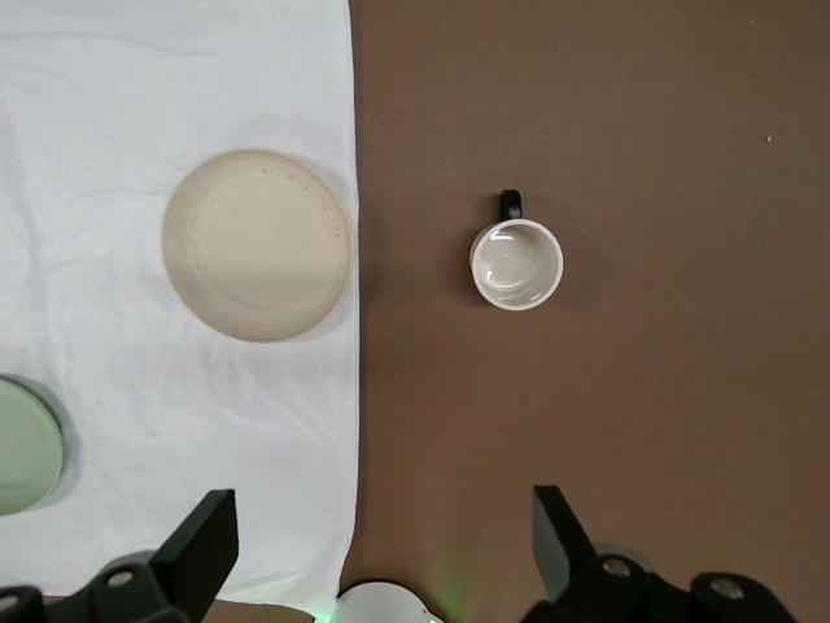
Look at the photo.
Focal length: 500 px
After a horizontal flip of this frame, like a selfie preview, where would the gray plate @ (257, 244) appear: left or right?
right
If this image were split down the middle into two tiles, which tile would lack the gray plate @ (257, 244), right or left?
right
